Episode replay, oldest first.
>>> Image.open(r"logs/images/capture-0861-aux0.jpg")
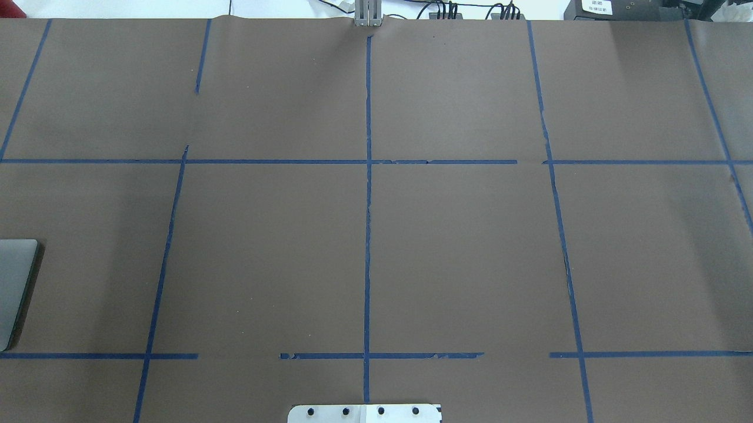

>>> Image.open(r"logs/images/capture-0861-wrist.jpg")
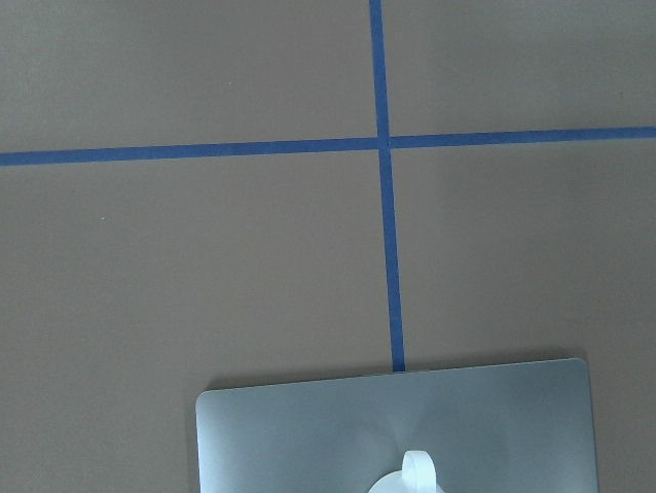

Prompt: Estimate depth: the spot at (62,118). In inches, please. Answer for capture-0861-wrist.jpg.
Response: 14.7 inches

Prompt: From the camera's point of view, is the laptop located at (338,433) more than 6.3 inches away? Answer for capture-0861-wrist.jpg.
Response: yes

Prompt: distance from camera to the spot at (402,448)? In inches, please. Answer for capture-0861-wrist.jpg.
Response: 14.4 inches

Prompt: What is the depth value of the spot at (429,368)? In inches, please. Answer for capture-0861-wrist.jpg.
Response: 15.1 inches

